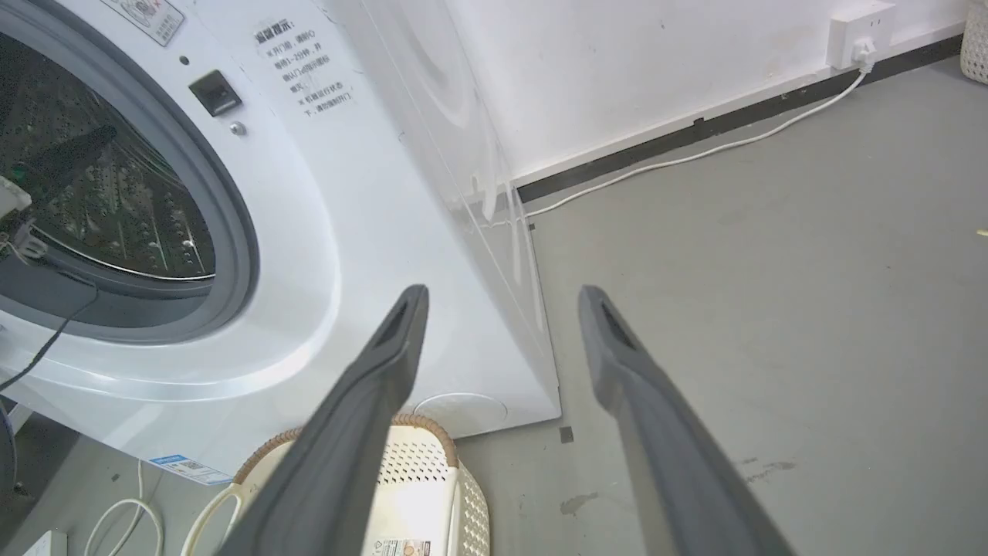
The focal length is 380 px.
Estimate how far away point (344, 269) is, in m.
0.29
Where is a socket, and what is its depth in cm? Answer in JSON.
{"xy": [866, 22], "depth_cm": 62.4}
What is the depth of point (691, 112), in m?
0.75
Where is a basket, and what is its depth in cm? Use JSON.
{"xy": [427, 520], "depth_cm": 47.1}
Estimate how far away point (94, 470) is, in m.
0.81
